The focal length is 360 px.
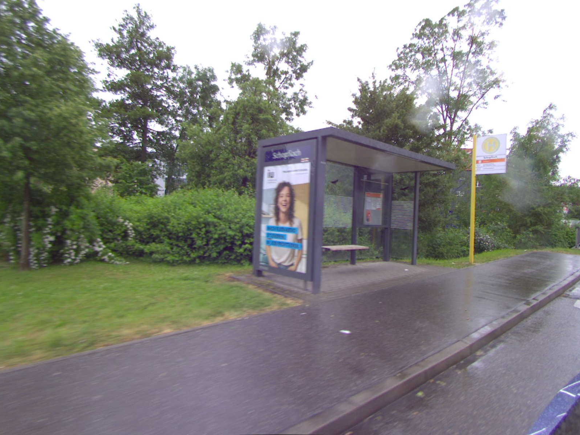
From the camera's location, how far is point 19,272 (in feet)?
27.4

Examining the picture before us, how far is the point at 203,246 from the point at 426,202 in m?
8.84

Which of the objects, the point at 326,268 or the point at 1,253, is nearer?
the point at 326,268

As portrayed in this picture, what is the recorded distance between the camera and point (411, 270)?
26.3 ft

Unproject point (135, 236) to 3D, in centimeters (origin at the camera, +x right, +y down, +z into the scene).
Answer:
(-481, 56, 1108)

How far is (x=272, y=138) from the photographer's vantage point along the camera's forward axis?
6.43 meters

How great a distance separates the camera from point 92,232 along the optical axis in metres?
9.88

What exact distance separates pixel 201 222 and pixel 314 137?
5.67 m

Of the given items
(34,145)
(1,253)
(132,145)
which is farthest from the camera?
(132,145)

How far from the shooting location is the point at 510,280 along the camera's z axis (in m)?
7.63

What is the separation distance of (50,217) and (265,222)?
607 cm

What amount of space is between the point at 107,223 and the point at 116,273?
2.66 meters

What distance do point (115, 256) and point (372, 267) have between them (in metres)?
7.41

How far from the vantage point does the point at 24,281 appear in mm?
7227

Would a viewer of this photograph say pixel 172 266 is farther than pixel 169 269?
Yes

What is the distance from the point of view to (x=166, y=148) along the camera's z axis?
28.3 metres

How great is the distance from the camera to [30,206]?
28.9 feet

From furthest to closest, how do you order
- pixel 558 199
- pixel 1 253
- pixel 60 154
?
pixel 558 199
pixel 1 253
pixel 60 154

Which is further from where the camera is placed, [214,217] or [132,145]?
[132,145]

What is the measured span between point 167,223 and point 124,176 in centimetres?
862

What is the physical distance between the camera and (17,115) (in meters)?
7.34

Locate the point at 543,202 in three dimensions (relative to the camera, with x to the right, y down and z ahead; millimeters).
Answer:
(14309, -826, 20627)

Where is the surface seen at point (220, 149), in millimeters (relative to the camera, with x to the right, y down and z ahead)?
(-3512, -3293, 18108)
